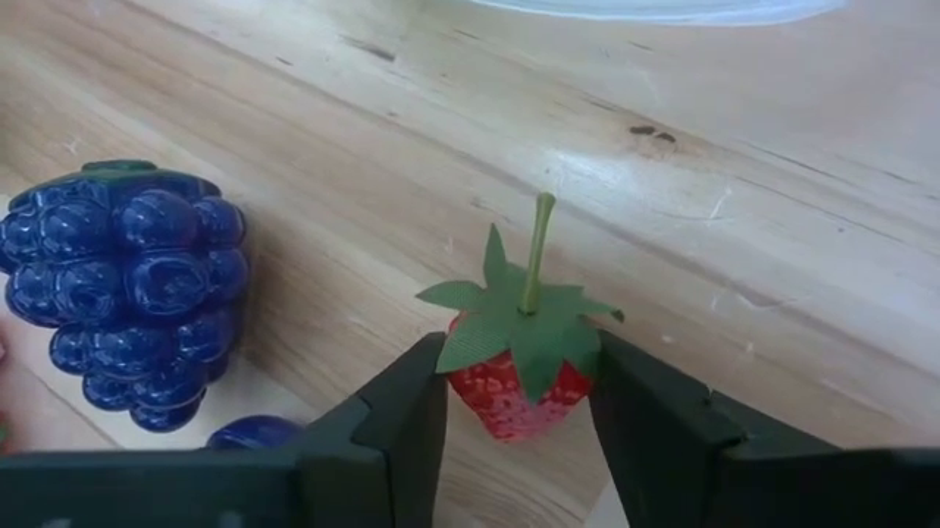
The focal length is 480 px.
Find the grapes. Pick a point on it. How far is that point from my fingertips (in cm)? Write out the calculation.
Where the fingertips would meet: at (517, 347), depth ≈ 10.9 cm
Grapes: at (127, 294), depth ≈ 9.8 cm
Ahead = object depth - fingertip depth = 9.8 - 10.9 = -1.1 cm
Right of the fingertips ≈ -8.2 cm
Down from the fingertips ≈ -1.3 cm
Straight-line distance = √(ahead² + right² + down²) = √((-1.1)² + (-8.2)² + (-1.3)²) = 8.4 cm
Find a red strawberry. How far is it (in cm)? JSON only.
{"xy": [517, 373], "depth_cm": 9.1}
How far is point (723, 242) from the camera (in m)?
0.108
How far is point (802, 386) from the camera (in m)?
0.103
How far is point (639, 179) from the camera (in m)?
0.114
